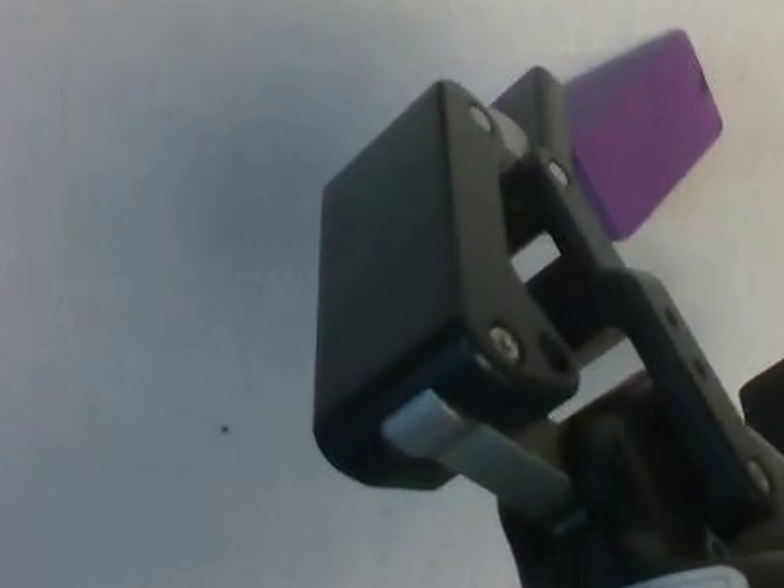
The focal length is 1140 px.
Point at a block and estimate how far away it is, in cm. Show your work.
Pixel: (645, 130)
Edge pixels: (610, 60), (674, 187)
Apparent size = √((674 − 610)² + (187 − 60)²) = 142 px
True size ≈ 3.2 cm
Distance from the camera = focal length × true size / apparent size = 1140 × 3.2 / 142 = 25.7 cm
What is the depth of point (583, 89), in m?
0.258
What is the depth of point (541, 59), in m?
0.262
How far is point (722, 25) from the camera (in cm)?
25.8
